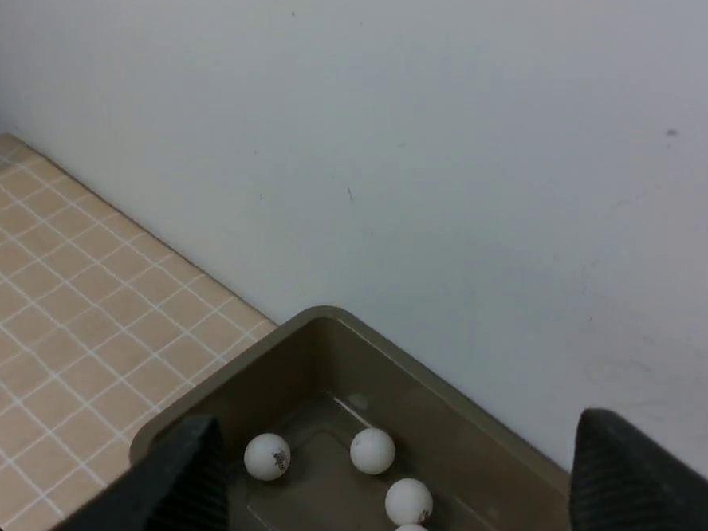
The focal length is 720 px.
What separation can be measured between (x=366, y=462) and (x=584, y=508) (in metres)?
0.534

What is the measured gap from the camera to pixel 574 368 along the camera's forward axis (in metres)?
0.506

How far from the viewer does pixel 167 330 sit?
0.750 meters

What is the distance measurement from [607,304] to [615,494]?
0.375 m

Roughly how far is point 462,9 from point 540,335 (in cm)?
23.1

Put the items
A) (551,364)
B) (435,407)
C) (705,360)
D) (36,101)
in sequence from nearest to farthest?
(705,360), (551,364), (435,407), (36,101)

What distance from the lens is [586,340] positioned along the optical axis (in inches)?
18.98

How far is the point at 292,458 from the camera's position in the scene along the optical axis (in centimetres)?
65.3

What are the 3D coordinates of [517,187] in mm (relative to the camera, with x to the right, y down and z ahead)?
(101, -48, 447)

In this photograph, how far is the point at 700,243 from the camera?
38.4 cm

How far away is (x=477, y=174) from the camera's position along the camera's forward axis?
0.463 metres

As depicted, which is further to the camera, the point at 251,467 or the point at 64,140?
the point at 64,140

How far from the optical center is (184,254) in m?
0.831

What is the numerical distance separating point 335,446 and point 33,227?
440 millimetres

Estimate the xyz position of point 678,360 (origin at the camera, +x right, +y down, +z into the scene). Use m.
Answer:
(0.200, 0.059, 0.439)

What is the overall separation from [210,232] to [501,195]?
386 mm

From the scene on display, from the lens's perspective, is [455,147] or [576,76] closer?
[576,76]

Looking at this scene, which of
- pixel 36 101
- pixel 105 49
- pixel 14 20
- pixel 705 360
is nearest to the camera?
pixel 705 360

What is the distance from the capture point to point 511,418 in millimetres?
591

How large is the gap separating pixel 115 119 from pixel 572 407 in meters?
0.531

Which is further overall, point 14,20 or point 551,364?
point 14,20

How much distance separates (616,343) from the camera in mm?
465

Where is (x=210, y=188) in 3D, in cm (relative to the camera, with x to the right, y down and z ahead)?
(-14.0, -7.5, 70.9)
